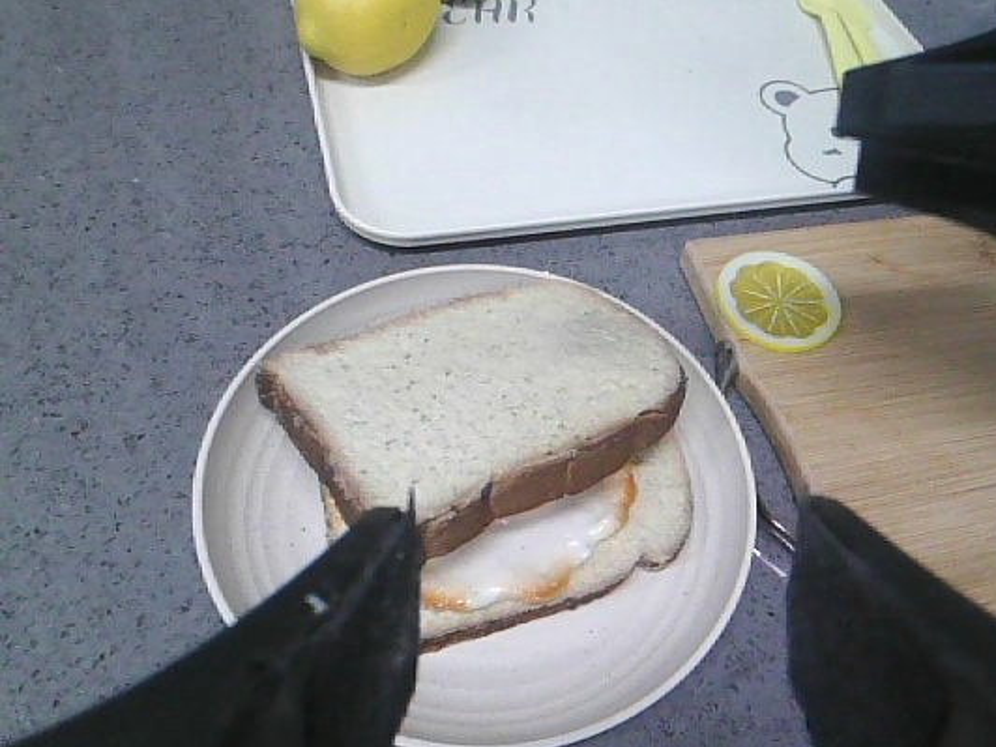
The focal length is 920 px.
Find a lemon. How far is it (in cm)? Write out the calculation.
Location: (776, 298)
Endpoints: (722, 273), (836, 330)
Size in pixels = sqrt((836 - 722)^2 + (330 - 273)^2) = 127 px
Actual size ≈ 5.8 cm
Depth = focal length * actual size / size in pixels = 920 * 5.8 / 127 = 42.0 cm
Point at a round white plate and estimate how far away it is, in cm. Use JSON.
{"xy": [558, 678], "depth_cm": 31.1}
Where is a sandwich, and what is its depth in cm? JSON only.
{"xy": [517, 407], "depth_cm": 32.4}
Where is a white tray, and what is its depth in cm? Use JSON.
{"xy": [592, 92], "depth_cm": 53.0}
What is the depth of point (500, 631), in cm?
31.9
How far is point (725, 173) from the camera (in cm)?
50.2
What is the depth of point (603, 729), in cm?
28.1
